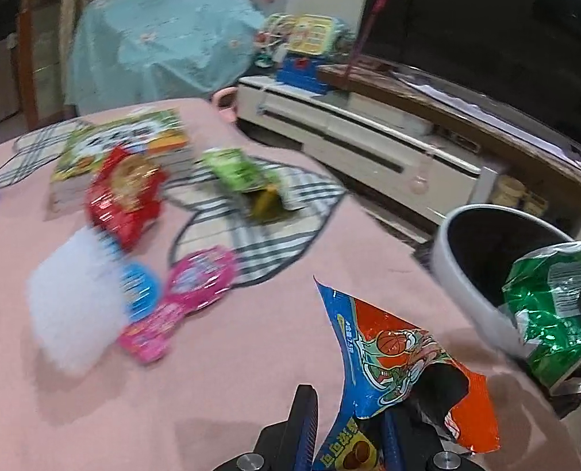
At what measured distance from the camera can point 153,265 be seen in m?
0.274

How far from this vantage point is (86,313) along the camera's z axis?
0.178 metres

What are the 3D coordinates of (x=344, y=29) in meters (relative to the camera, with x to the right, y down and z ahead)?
(0.184, -0.886, 1.326)

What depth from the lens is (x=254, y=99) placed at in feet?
5.025

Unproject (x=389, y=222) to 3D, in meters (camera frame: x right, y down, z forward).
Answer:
(0.343, -0.049, 1.220)

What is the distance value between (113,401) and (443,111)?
110.4 centimetres

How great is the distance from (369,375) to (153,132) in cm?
42.8

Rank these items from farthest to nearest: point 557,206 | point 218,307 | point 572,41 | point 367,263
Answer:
point 557,206 > point 572,41 > point 367,263 > point 218,307

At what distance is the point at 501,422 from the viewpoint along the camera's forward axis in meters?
0.173

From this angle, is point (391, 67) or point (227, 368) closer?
point (227, 368)

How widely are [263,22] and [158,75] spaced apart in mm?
545

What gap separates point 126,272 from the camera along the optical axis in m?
0.248

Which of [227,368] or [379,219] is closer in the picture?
[227,368]

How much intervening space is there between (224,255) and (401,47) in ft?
4.072

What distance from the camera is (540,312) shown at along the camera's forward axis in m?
0.163

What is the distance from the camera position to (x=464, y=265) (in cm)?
36.0

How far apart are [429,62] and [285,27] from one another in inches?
26.68

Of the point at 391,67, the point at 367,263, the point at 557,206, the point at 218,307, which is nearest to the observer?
the point at 218,307

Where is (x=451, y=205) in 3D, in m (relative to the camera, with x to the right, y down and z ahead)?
(0.508, -0.111, 1.072)

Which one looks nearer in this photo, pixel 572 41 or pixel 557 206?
pixel 572 41

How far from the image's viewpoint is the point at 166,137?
41.6 centimetres

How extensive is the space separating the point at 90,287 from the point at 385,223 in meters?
1.133

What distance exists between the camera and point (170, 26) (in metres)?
1.428
